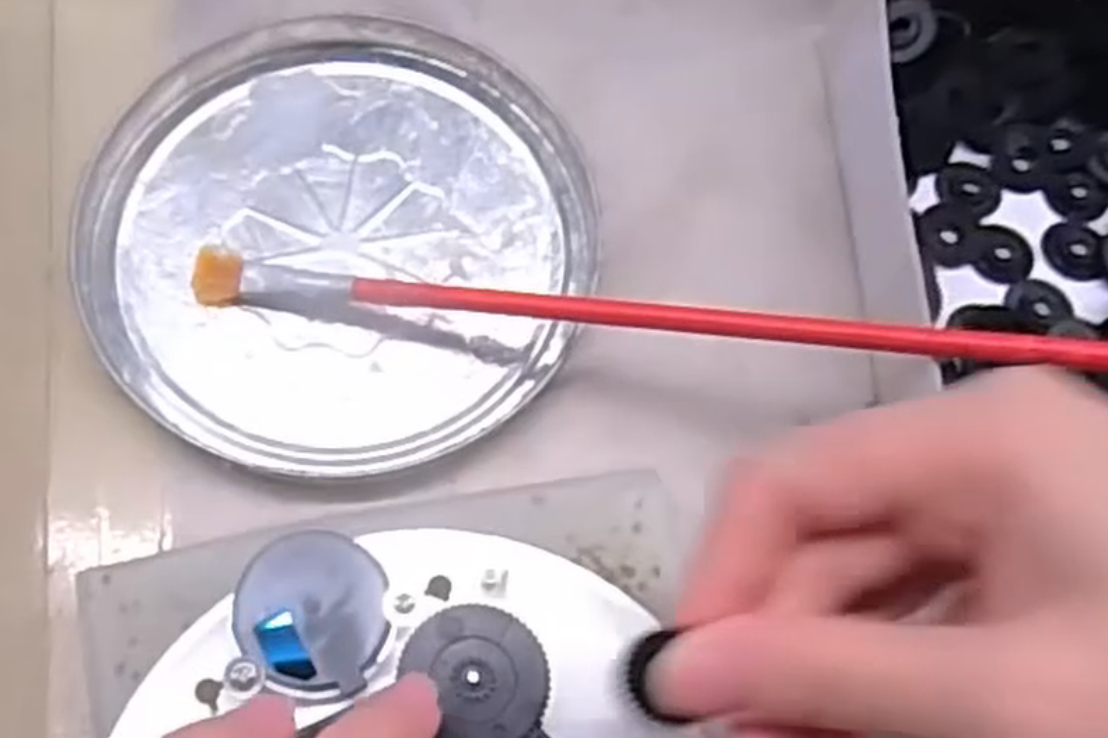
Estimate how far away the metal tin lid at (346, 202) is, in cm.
27.8
